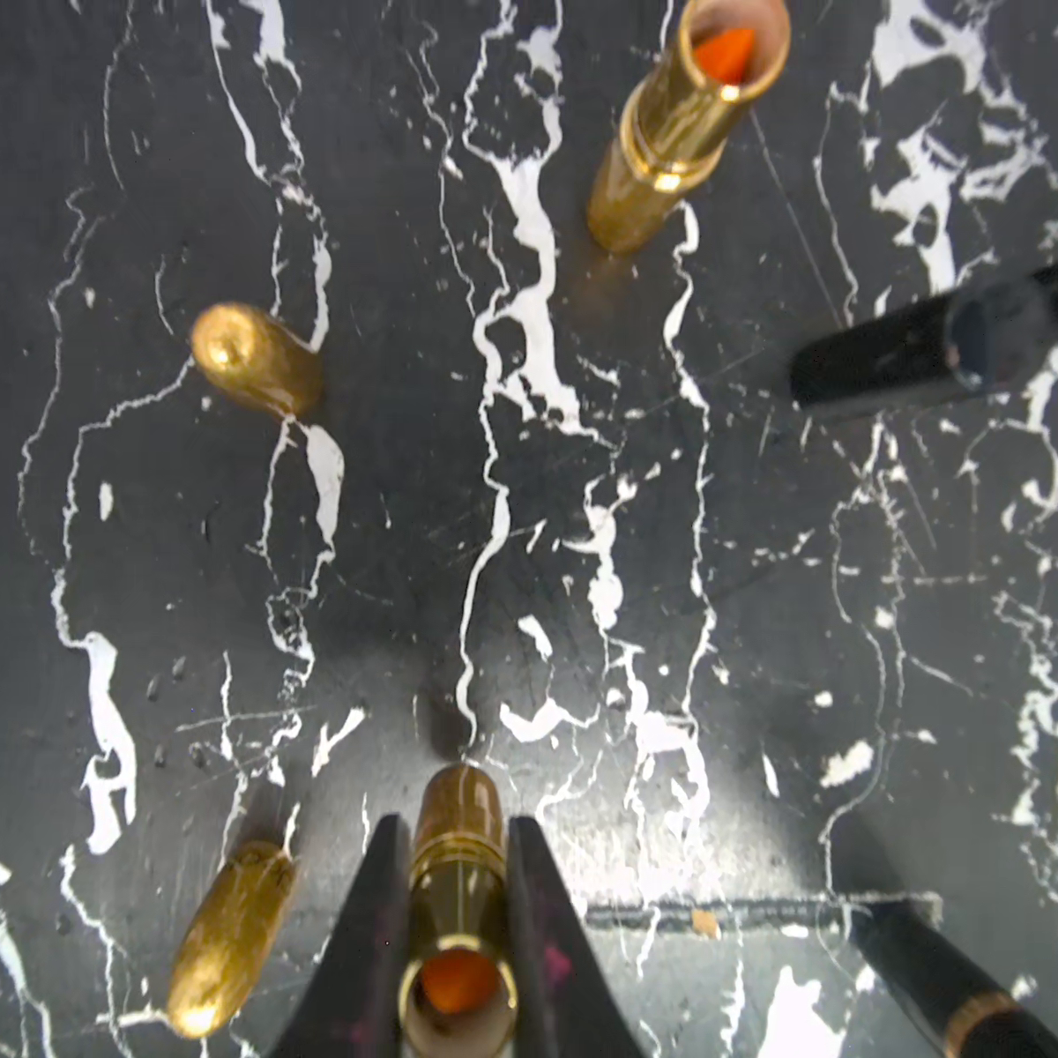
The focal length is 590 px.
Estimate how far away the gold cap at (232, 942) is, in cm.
12.6
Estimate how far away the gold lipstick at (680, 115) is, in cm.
10.2
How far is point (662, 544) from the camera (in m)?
0.15
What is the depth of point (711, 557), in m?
0.15
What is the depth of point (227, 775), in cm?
14.8
